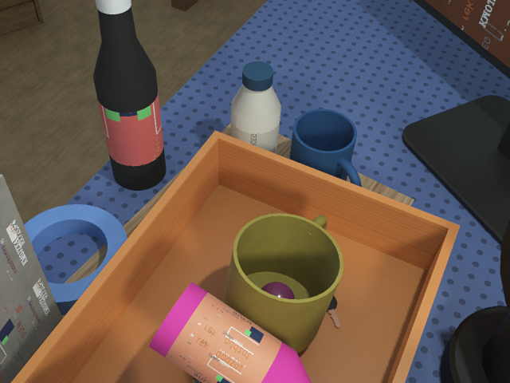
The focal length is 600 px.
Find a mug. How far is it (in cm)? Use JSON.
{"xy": [288, 262], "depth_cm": 55.8}
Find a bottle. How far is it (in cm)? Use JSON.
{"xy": [128, 100], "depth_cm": 56.6}
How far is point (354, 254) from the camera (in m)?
0.616
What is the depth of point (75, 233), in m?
0.623
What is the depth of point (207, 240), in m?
0.621
